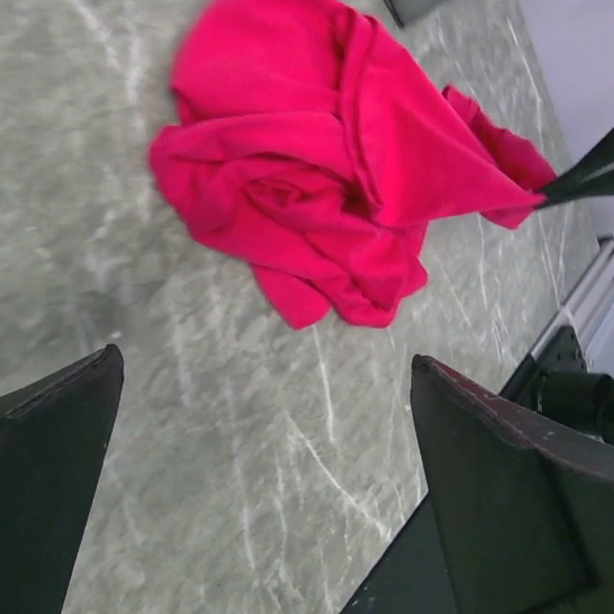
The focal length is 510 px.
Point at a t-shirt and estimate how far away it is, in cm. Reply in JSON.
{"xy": [313, 168], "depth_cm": 30.0}
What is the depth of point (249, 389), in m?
0.33
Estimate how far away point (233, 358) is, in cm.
32.4
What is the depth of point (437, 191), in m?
0.30
